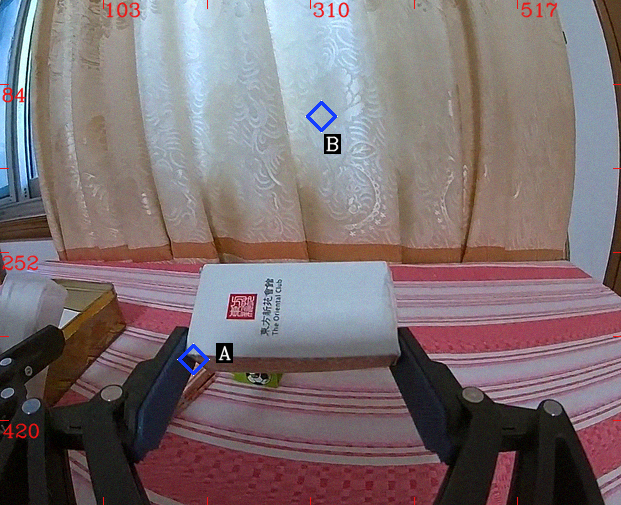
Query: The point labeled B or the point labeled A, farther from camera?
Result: The point labeled B
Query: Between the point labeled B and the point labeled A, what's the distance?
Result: Around 40.4 cm
